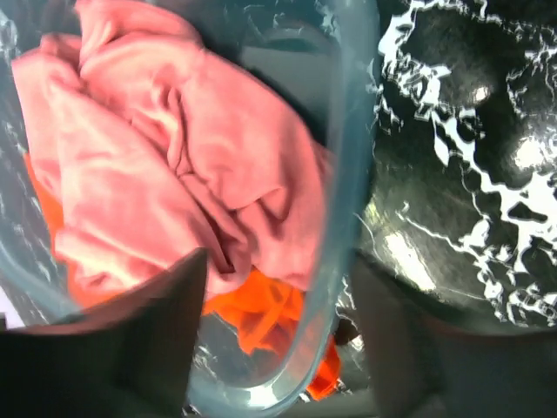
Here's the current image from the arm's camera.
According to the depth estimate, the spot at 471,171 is 0.189 metres from the camera.
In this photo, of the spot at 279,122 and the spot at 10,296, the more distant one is the spot at 10,296.
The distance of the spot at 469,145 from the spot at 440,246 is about 0.063 metres.
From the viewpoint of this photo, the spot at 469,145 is 0.185 metres away.
